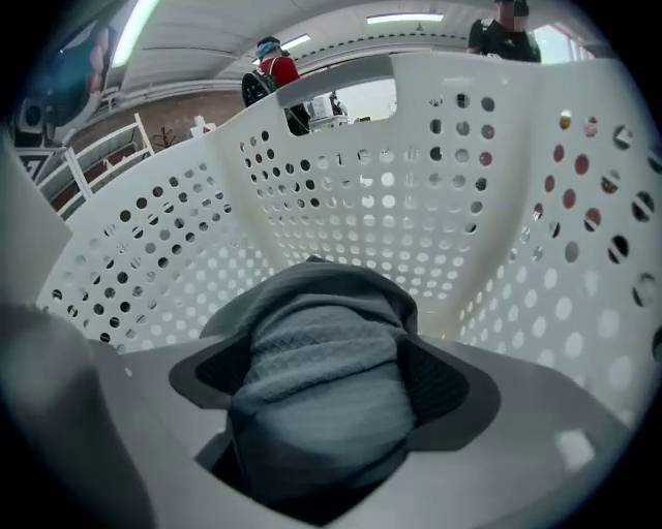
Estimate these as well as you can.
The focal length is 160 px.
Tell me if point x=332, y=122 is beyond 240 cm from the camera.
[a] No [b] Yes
a
